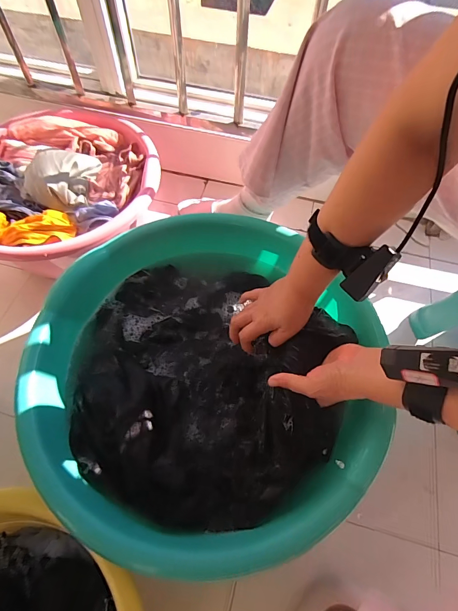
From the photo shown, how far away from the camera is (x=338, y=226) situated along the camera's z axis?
1.197 ft

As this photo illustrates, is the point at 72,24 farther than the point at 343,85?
Yes

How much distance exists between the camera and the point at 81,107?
2.559 ft

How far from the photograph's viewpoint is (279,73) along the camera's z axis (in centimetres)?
109.7

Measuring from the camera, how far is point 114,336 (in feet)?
1.868

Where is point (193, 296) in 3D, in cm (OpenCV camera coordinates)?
(-6.5, -1.6, 60.8)

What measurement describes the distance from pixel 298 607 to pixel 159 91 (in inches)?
42.50

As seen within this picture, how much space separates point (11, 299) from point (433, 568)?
917 millimetres

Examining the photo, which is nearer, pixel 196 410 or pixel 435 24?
pixel 435 24

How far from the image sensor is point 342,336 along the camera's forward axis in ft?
1.589

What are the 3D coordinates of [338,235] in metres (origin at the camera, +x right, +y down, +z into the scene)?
(0.122, -0.078, 0.372)

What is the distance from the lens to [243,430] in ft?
1.629

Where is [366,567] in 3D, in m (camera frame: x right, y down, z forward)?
(0.209, 0.399, 0.508)

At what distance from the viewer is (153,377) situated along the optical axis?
52.1 cm

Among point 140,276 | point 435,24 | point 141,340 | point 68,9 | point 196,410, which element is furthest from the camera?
point 68,9

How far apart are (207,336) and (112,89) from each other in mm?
725

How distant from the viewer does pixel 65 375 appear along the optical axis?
53.4 centimetres

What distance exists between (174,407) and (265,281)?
284 mm

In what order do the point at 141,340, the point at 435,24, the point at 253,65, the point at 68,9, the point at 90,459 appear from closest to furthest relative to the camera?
the point at 435,24 → the point at 90,459 → the point at 141,340 → the point at 253,65 → the point at 68,9

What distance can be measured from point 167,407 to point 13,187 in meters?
0.581

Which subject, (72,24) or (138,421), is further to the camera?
(72,24)

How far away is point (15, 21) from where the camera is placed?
111.9 cm

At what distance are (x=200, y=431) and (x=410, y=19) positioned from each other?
1.839 feet
